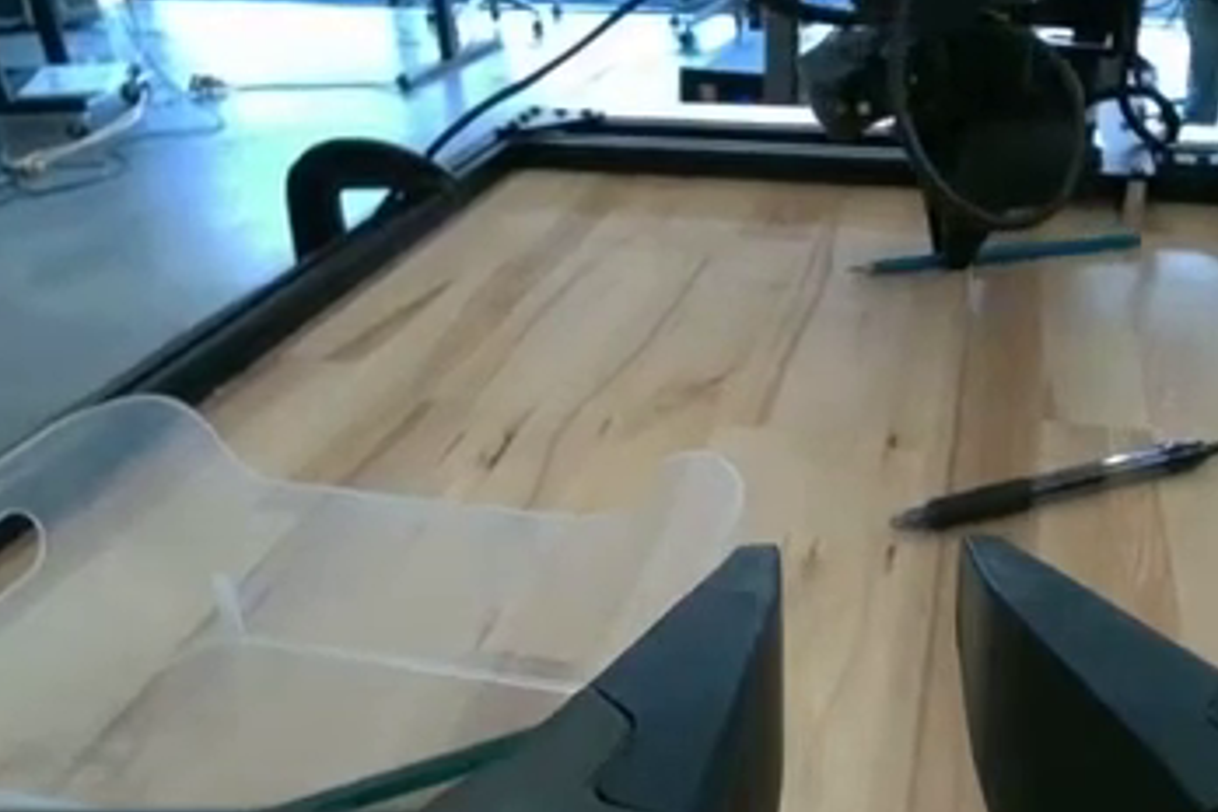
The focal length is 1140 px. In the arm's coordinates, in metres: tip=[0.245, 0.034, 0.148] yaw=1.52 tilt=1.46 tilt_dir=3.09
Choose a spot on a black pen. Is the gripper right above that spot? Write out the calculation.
Black pen: pixel (1009, 498)
Going straight down, the gripper lands: below the image
Error right in the image ~ 0.080 m
Error up in the image ~ 0.264 m
Image right, in the arm's axes = (cos(yaw), sin(yaw)) = (cos(1.52), sin(1.52)) = (0.051, 0.999)
Image up, in the arm's axes = (-sin(yaw), cos(yaw)) = (-0.999, 0.051)
Move = error right * image right + error up * image up = 0.080 * (0.051, 0.999) + 0.264 * (-0.999, 0.051) = (-0.260, 0.093) m
New position = tip + move = (0.245, 0.034) + (-0.260, 0.093) = (-0.015, 0.127) m
Distance to move = sqrt((-0.260)**2 + 0.093**2) = 0.276 m
Lined up (within 0.02 m)? 0.276 >= 0.02, so no
